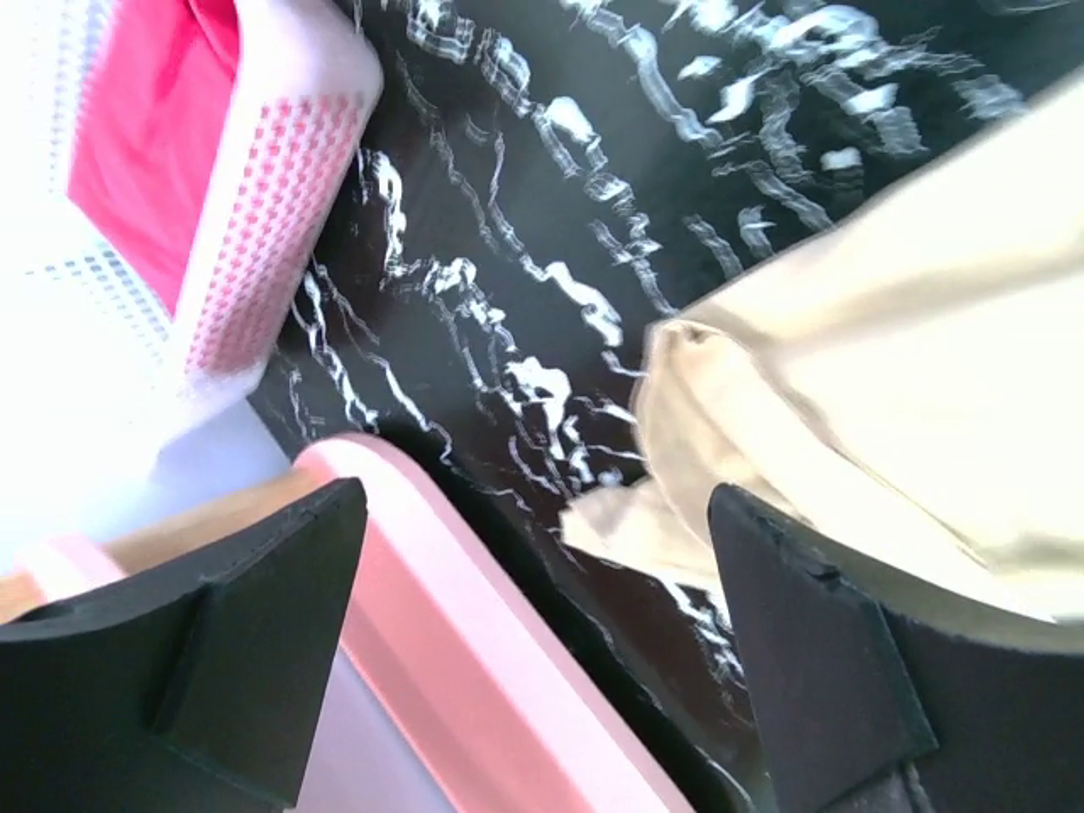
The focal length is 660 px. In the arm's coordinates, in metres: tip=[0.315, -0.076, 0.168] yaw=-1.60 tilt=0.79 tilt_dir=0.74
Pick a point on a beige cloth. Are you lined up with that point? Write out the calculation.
Beige cloth: pixel (883, 381)
Going straight down, the gripper lands at: (747, 366)
Offset right in the image ≈ 0.048 m
Offset up in the image ≈ 0.000 m
Image right, in the arm's axes = (cos(yaw), sin(yaw)) = (cos(-1.60), sin(-1.60)) = (-0.029, -1.000)
Image up, in the arm's axes = (-sin(yaw), cos(yaw)) = (1.000, -0.029)
Move = offset right × image right + offset up × image up = 0.048 × (-0.029, -1.000) + 0.000 × (1.000, -0.029) = (-0.001, -0.048) m
Goal = tip + move = (0.315, -0.076) + (-0.001, -0.048) = (0.314, -0.124) m
Length of the move = √((-0.001)² + (-0.048)²) = 0.048 m
Lined up (within 0.02 m)? 0.048 ≥ 0.02, so no
